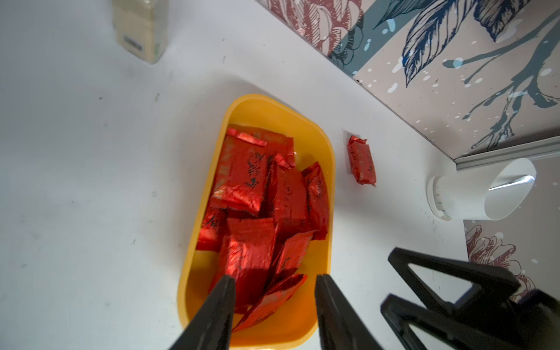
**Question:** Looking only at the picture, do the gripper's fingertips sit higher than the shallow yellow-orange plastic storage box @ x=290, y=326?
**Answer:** Yes.

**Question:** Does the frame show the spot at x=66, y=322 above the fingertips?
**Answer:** No.

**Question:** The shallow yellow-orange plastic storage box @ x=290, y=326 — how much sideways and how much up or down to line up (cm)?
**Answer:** Just 1.6 cm right and 15.9 cm down.

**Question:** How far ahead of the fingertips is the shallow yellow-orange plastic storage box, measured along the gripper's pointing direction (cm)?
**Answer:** About 6.2 cm, forward only.

